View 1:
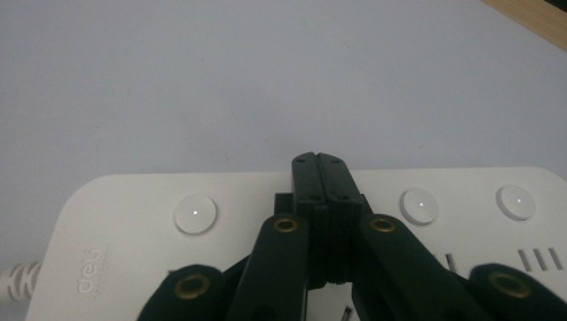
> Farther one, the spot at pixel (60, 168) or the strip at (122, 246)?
spot at pixel (60, 168)
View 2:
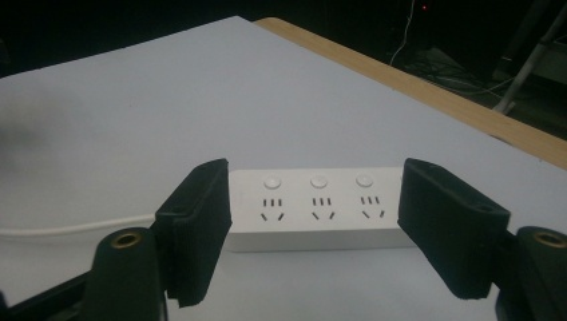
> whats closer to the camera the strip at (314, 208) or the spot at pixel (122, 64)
strip at (314, 208)
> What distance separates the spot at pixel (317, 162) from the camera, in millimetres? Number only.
322
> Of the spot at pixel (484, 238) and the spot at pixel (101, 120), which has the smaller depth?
spot at pixel (484, 238)
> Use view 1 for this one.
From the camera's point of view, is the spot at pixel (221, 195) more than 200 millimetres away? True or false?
False.
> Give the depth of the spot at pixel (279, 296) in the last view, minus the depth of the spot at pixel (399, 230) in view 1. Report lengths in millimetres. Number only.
153
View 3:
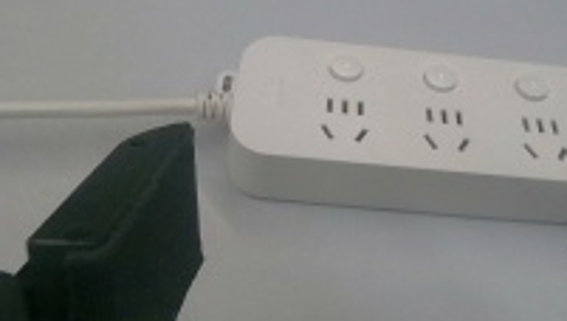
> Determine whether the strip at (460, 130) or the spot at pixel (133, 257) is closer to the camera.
spot at pixel (133, 257)
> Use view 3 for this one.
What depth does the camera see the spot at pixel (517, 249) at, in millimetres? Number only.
253
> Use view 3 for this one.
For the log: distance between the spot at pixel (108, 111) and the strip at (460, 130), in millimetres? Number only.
145
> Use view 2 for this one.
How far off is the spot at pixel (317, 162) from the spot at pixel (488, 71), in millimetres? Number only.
1793
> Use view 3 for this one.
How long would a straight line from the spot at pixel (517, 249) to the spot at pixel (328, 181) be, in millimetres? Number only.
85
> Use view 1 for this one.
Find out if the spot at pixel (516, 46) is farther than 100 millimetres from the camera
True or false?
True.
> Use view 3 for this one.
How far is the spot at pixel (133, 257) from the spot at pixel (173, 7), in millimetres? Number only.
273
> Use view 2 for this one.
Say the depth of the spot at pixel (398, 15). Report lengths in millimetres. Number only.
1875
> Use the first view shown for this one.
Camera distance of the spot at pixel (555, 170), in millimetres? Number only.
168
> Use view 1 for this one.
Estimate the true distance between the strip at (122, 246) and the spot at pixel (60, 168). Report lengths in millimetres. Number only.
74
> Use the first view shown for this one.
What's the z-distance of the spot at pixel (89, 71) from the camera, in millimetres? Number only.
168
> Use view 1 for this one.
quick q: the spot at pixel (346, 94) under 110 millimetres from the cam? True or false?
False.
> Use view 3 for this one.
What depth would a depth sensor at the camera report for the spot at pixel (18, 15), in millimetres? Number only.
316
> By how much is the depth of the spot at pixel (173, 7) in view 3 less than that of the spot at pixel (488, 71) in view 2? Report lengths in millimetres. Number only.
1299
